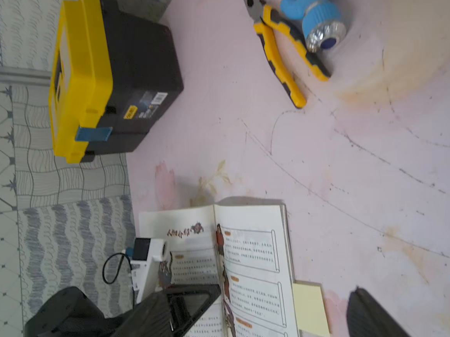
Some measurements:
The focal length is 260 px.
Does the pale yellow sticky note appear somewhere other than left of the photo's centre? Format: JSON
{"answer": "yes"}
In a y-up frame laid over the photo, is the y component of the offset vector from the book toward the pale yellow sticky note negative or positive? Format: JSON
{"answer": "negative"}
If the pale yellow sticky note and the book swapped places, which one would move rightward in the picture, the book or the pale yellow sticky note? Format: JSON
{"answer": "the book"}
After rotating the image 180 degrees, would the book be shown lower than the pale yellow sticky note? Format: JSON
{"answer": "yes"}
